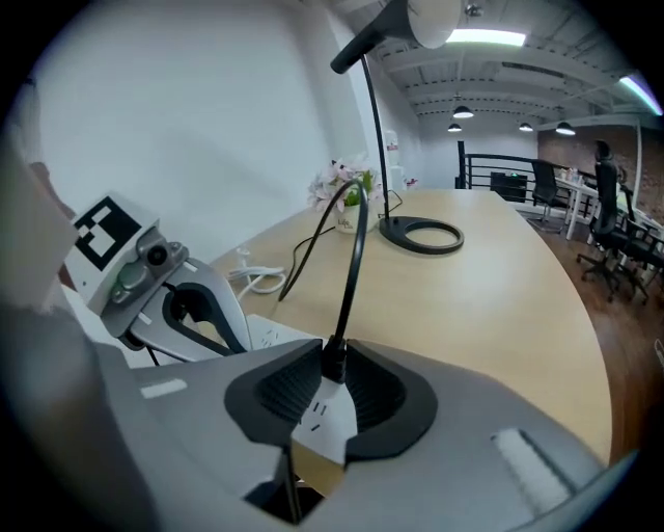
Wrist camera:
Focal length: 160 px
### how far is it the spot at (x=327, y=274) to the spot at (x=472, y=271)
Answer in meters. Just the number.
0.255

### Do you think the spot at (x=289, y=248) or the spot at (x=347, y=204) is closer to the camera?
spot at (x=347, y=204)

### Is it the spot at (x=472, y=271) or the spot at (x=415, y=127) that's closer to the camera?
spot at (x=472, y=271)

### Looking at this photo, what's the depth of the spot at (x=387, y=237)? Answer in meters. Just the number.
0.354

### I need to know: is the spot at (x=327, y=274) over 0.2m from the camera?
yes

